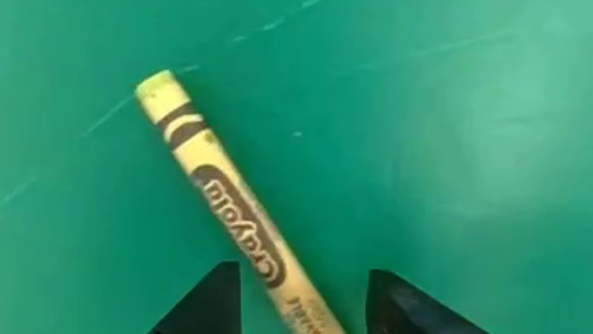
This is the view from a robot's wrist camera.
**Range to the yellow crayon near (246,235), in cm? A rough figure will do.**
11 centimeters

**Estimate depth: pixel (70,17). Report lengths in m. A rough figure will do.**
0.12 meters

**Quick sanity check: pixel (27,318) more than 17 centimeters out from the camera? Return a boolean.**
False

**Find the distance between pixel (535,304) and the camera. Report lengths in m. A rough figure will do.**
0.12 meters

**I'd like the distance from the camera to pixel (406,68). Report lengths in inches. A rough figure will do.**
5 inches

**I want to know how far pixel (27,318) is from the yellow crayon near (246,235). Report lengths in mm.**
55 millimeters

